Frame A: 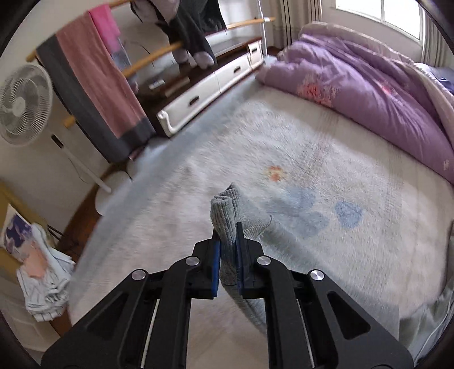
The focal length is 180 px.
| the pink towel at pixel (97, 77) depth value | 52.5 centimetres |
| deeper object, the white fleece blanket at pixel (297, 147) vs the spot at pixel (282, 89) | The spot at pixel (282, 89) |
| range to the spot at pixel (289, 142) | 33.2 centimetres |
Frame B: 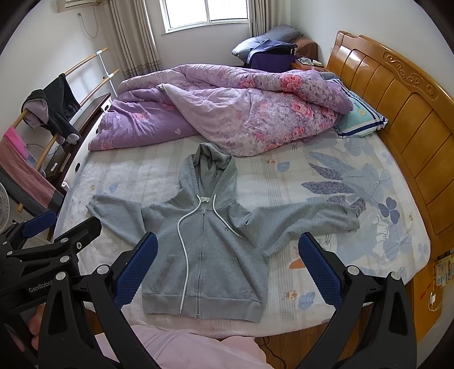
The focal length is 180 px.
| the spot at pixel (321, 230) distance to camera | 54.9 centimetres |
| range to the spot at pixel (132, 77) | 111.0 centimetres |
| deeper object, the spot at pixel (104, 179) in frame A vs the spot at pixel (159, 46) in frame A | The spot at pixel (104, 179) in frame A |
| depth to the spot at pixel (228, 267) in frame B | 51.4 centimetres |
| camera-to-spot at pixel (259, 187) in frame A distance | 28.8 centimetres |
